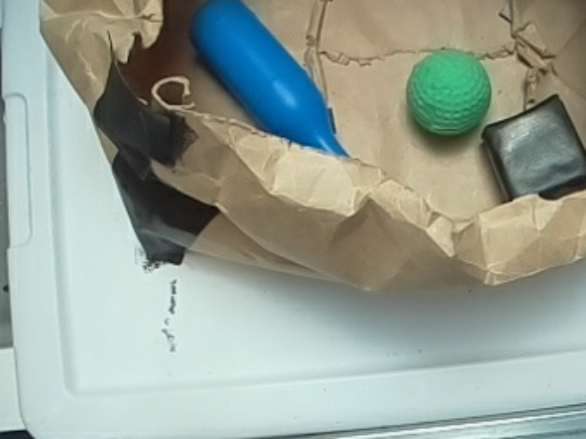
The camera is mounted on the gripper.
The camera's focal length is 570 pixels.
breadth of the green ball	4.0 cm
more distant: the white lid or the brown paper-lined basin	the white lid
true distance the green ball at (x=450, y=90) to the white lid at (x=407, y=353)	12.9 cm
